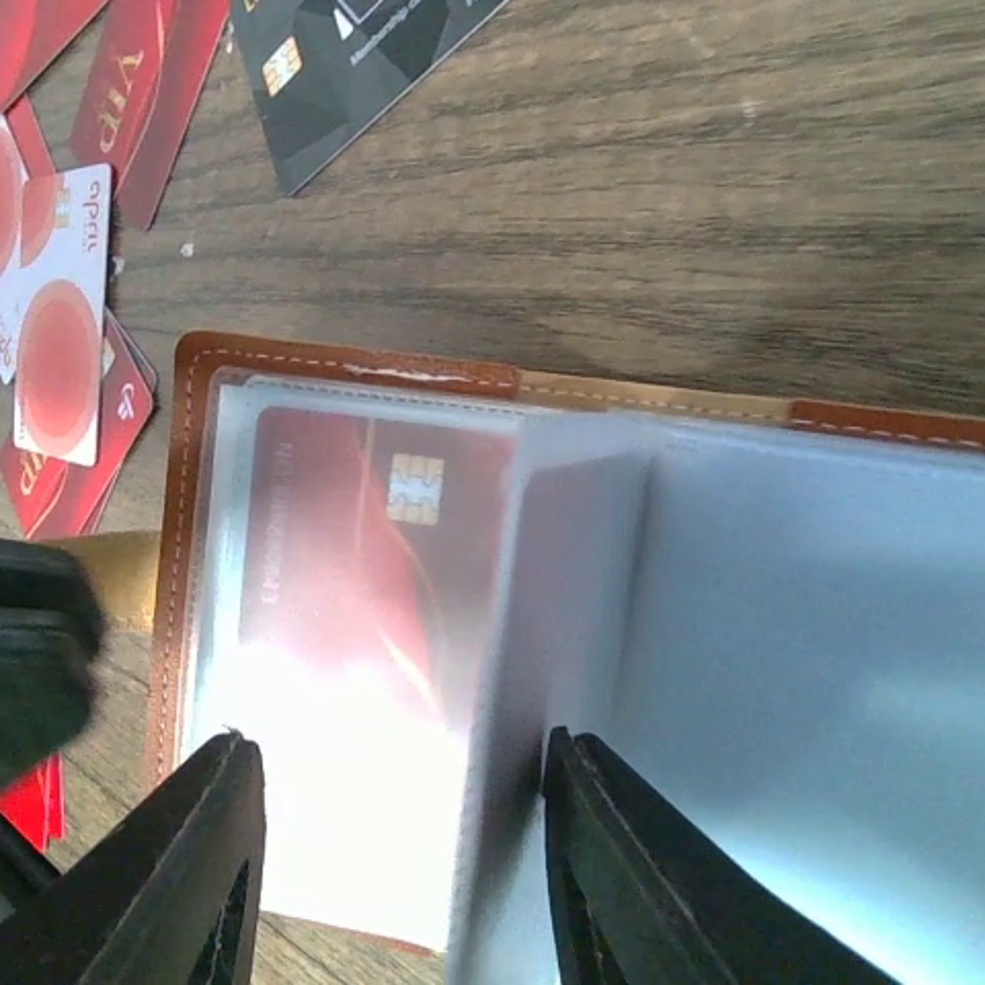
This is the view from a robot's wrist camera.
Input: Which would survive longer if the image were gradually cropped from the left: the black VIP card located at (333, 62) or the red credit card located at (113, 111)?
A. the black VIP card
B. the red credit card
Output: A. the black VIP card
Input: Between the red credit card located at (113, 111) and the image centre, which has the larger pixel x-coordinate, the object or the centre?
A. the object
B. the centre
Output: B. the centre
